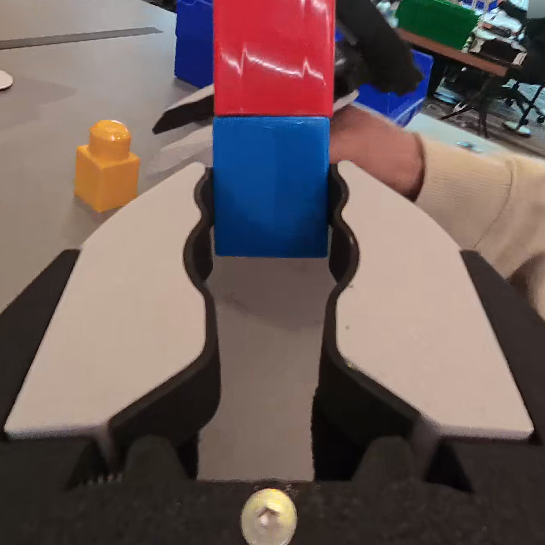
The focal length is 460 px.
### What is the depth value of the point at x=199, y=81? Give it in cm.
Approx. 54.5 centimetres

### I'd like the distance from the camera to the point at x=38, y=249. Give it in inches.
Approx. 11.0 inches

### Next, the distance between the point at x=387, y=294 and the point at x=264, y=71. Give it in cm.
Approx. 6.5 centimetres

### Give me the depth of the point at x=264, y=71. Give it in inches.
Approx. 4.4 inches

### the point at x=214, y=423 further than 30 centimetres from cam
No

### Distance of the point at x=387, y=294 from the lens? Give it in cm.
Approx. 8.4 centimetres

